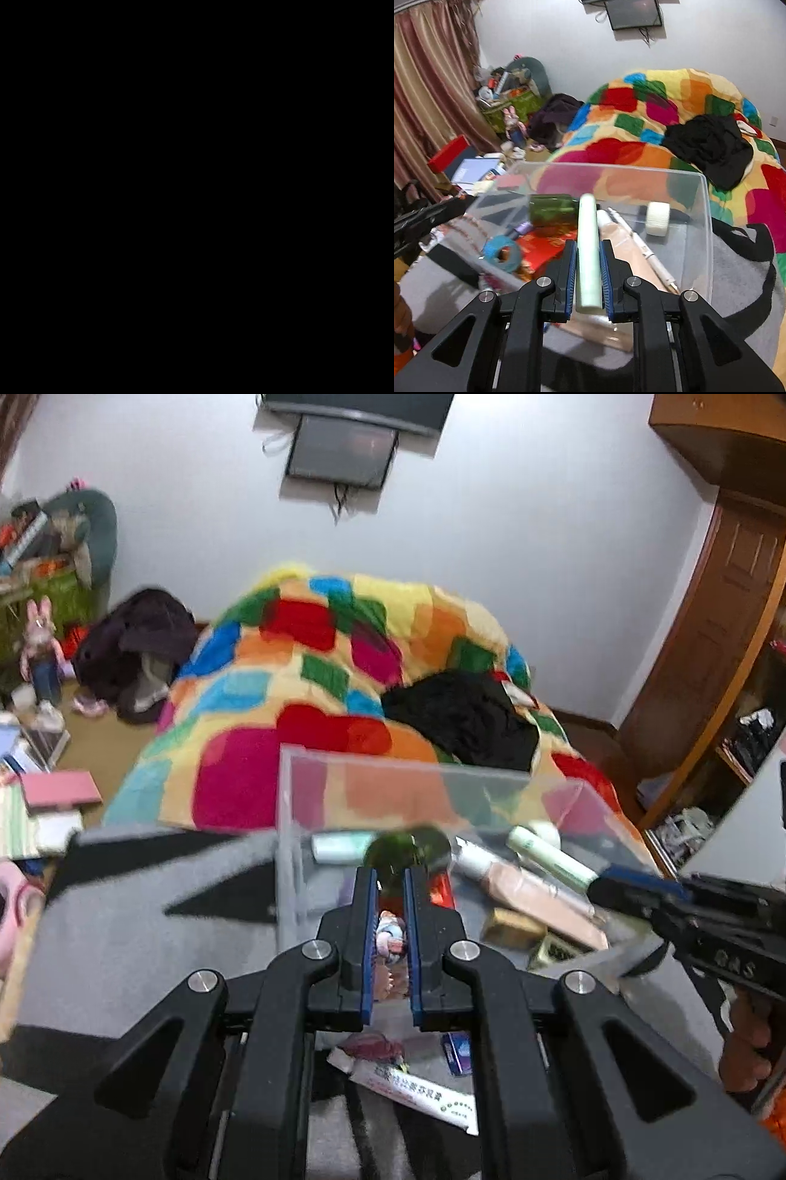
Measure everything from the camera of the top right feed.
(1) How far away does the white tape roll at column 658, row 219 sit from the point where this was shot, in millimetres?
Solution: Close to 189 mm.
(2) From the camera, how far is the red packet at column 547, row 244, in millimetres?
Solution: The camera is 215 mm from the red packet at column 547, row 244.
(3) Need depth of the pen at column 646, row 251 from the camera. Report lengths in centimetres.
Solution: Around 18.7 cm.
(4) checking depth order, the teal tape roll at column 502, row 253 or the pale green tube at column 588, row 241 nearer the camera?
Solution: I'd say the pale green tube.
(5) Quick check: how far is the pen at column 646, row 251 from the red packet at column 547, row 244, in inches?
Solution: About 4.5 in apart.
